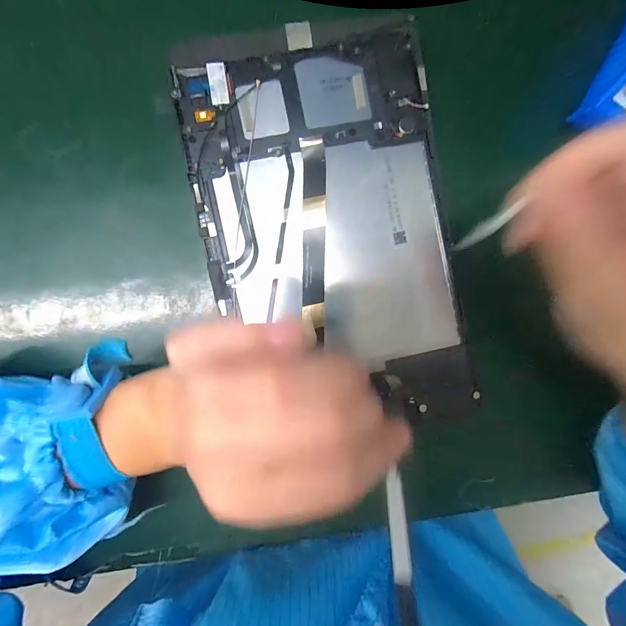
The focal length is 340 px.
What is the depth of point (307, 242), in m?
0.205
